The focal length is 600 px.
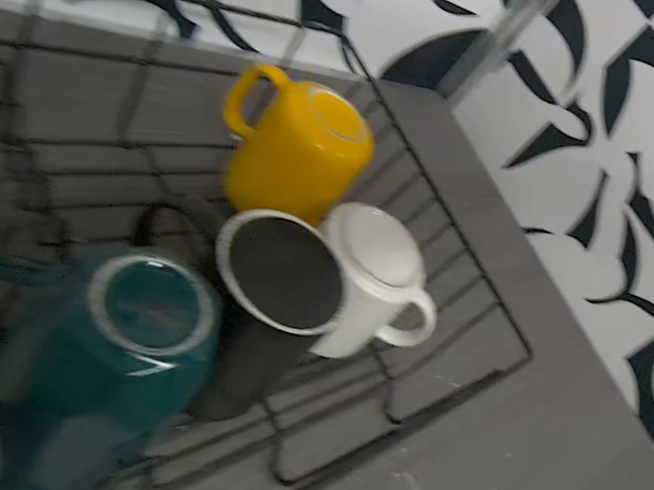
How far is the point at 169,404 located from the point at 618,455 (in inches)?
22.26

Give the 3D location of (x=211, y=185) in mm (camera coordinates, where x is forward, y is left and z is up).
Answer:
(553, 89, 49)

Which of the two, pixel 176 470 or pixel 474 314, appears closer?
pixel 176 470

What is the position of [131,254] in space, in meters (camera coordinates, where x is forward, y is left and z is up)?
(0.288, 0.077, -0.003)

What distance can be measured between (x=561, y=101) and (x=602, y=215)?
170 millimetres

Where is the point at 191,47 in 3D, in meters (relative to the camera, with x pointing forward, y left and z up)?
(0.653, 0.126, 0.188)

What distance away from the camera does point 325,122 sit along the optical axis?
46.8cm

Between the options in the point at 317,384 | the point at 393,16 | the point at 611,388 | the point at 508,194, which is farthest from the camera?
the point at 508,194

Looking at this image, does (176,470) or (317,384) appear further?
(317,384)

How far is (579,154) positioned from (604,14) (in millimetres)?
187

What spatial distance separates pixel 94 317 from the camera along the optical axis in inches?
10.32

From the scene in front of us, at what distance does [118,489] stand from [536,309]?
524mm

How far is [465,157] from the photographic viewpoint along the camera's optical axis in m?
0.869

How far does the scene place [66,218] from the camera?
45.9 cm

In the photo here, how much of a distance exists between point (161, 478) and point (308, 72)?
50.5 cm

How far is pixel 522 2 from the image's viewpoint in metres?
0.833

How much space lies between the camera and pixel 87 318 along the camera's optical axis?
263 mm

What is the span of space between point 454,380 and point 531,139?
429mm

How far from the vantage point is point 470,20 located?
84.6 cm

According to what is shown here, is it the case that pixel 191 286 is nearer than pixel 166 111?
Yes

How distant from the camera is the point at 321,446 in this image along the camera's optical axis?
460 mm

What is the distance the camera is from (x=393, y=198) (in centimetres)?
70.4

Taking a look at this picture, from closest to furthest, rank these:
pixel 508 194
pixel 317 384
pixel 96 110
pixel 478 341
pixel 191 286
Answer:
pixel 191 286, pixel 317 384, pixel 96 110, pixel 478 341, pixel 508 194
